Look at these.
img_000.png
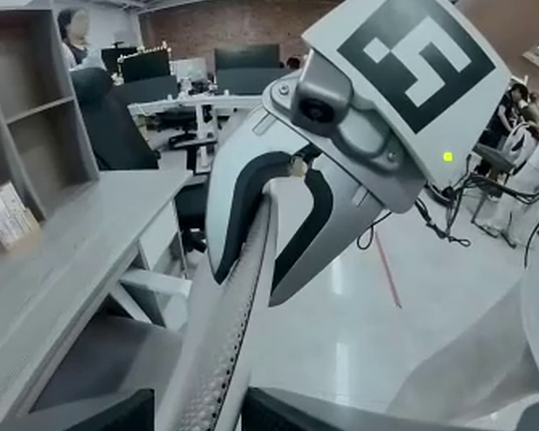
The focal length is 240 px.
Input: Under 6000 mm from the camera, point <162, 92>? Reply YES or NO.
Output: YES.
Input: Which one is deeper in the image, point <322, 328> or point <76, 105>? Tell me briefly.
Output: Probably point <322, 328>.
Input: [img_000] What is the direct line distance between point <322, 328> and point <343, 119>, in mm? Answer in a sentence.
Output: My estimate is 1144 mm.
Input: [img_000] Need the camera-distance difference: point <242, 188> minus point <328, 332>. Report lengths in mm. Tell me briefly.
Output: -931 mm, approximately.
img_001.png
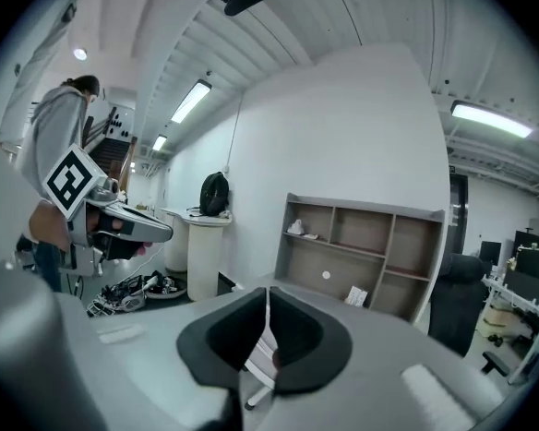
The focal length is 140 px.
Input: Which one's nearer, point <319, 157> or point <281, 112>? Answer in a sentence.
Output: Point <319, 157> is closer to the camera.
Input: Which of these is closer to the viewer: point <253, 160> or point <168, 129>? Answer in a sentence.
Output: Point <253, 160> is closest.
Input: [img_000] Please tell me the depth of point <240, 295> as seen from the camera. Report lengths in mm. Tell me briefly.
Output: About 116 mm.
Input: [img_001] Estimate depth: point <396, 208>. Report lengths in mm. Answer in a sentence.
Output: It's roughly 605 mm from the lens.
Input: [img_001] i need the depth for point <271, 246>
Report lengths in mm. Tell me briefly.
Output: Looks like 1132 mm.
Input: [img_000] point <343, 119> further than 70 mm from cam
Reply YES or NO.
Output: YES.
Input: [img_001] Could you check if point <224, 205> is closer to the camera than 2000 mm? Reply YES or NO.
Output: YES.
